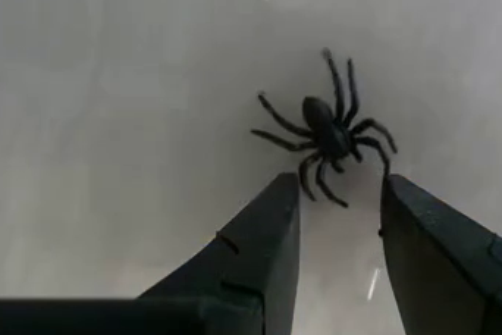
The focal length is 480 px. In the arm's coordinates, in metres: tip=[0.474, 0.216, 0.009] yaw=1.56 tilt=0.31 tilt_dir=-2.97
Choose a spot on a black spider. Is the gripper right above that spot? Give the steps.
Black spider: at (330, 131)
Where the gripper would land: (352, 203)
Offset right in the picture ≈ -0.005 m
Offset up in the picture ≈ 0.017 m
Picture right, in the arm's axes = (cos(yaw), sin(yaw)) = (cos(1.56), sin(1.56)) = (0.011, 1.000)
Picture up, in the arm's axes = (-sin(yaw), cos(yaw)) = (-1.000, 0.011)
Move = offset right · picture right + offset up · picture up = -0.005 · (0.011, 1.000) + 0.017 · (-1.000, 0.011) = (-0.017, -0.005) m
Target = tip + move = (0.474, 0.216) + (-0.017, -0.005) = (0.457, 0.211) m
Length of the move = √((-0.017)² + (-0.005)²) = 0.018 m
Lined up (within 0.02 m)? 0.018 < 0.02, so yes
